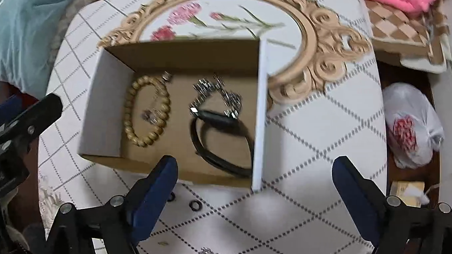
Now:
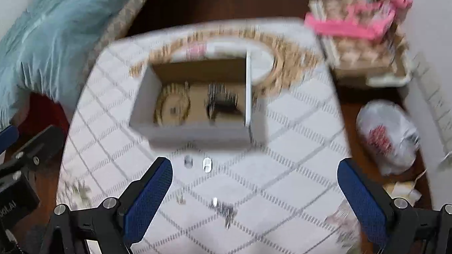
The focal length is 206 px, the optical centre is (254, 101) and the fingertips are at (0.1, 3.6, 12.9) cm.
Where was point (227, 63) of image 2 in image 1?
[229, 46]
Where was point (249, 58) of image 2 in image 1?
[264, 42]
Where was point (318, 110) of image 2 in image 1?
[364, 128]
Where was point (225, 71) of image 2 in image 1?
[225, 58]
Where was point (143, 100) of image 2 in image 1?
[98, 106]
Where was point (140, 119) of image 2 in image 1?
[93, 139]
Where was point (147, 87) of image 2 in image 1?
[102, 85]
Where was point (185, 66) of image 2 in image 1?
[164, 49]
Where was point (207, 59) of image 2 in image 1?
[197, 39]
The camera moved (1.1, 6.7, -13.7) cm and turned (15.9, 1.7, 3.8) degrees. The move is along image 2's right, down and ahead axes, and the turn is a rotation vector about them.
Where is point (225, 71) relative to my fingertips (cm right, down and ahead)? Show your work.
Match in image 1: (225, 58)
Lens distortion: small
With the camera's turn undone = (225, 58) rotated by (-15.9, -1.7, -3.8) degrees = (218, 118)
Shift in y = 118 - 71 = 47 px
Pixels from centre = 118 - 101 = 17 px
Depth = (focal length * move down - pixels from centre * move ahead) / shift = (206 * 6.7 - 17 * (-13.7)) / 47 = (1380.2 - (-232.9)) / 47 = 1613.1 / 47 = 34.3 cm
Right of the camera: about -5.0 cm
Down from the camera: about -5.2 cm
Offset = (right, down, depth) - fingertips = (-5.0, -5.2, 34.3) - (0.1, 3.6, 12.9) = (-5.1, -8.8, 21.4) cm
If I closed now, would that point be between the fingertips? no
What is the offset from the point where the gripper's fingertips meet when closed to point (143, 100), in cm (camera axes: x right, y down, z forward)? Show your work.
Match in image 1: (98, 106)
Lens distortion: large, but it has little effect on this depth
With the camera's turn undone = (98, 106) rotated by (-15.9, -1.7, -3.8) degrees = (82, 178)
Shift in y = 178 - 100 = 78 px
Pixels from centre = 178 - 101 = 77 px
Depth = (focal length * move down - pixels from centre * move ahead) / shift = (206 * 6.7 - 77 * (-13.7)) / 78 = (1380.2 - (-1054.9)) / 78 = 2435.1 / 78 = 31.2 cm
Right of the camera: about -18.8 cm
Down from the camera: about -0.2 cm
Offset = (right, down, depth) - fingertips = (-18.8, -0.2, 31.2) - (0.1, 3.6, 12.9) = (-18.9, -3.8, 18.3) cm
If I closed now, would that point be between the fingertips? no
